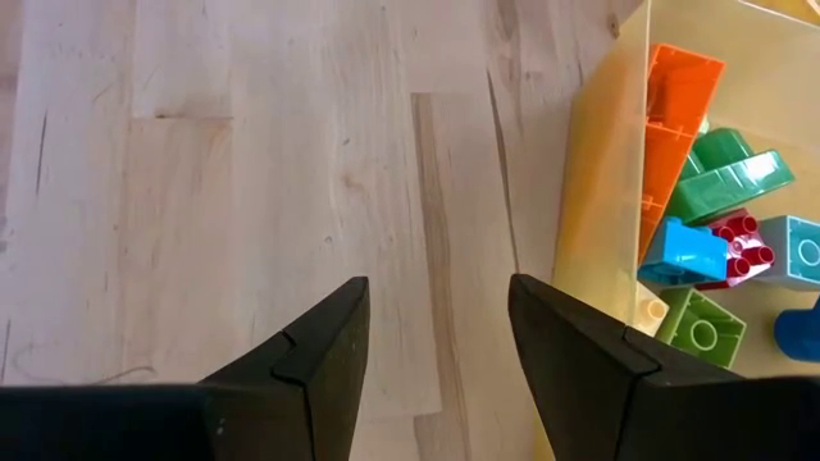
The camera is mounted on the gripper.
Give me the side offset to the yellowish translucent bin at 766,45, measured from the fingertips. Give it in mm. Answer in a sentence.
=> With respect to the gripper tips, the lateral displacement of the yellowish translucent bin at 766,45 is 156 mm to the right.
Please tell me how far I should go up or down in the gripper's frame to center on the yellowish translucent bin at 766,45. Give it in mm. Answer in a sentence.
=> For the arm to point straight at the yellowish translucent bin at 766,45, its up/down shift in the tool frame is 68 mm up.
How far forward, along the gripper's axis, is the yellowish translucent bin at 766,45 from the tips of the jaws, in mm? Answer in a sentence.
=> The along-axis distance from the fingertips to the yellowish translucent bin at 766,45 works out to 114 mm.
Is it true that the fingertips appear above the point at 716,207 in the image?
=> No.
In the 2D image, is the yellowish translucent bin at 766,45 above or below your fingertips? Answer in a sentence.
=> In the 2D image, the yellowish translucent bin at 766,45 is above the fingertips.
